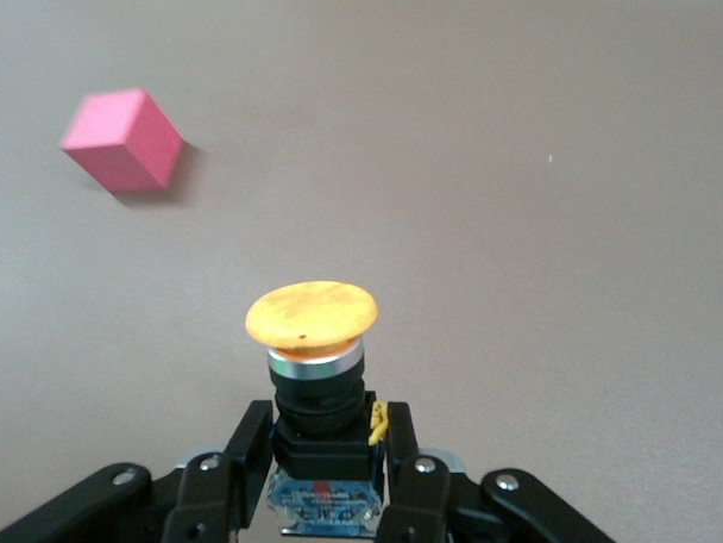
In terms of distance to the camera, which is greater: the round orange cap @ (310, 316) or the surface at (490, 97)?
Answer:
surface at (490, 97)
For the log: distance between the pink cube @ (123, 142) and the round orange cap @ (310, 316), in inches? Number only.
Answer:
11.9
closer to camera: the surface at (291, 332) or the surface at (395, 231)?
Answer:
surface at (291, 332)
